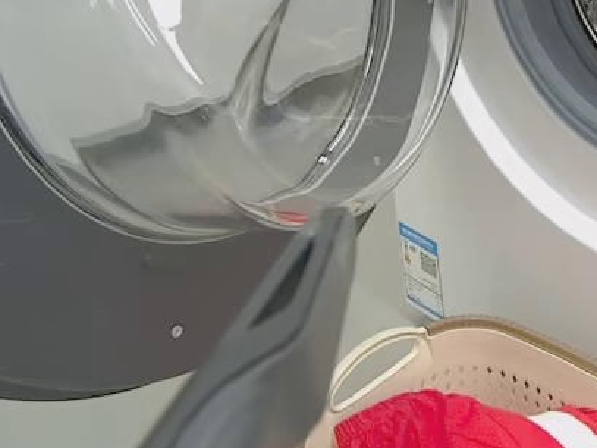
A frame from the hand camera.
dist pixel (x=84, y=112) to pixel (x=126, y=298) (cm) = 10.2
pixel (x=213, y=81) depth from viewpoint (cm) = 34.6
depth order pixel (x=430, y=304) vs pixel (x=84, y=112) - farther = pixel (x=430, y=304)
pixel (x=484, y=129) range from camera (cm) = 60.7
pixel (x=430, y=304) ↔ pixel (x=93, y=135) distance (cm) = 49.9
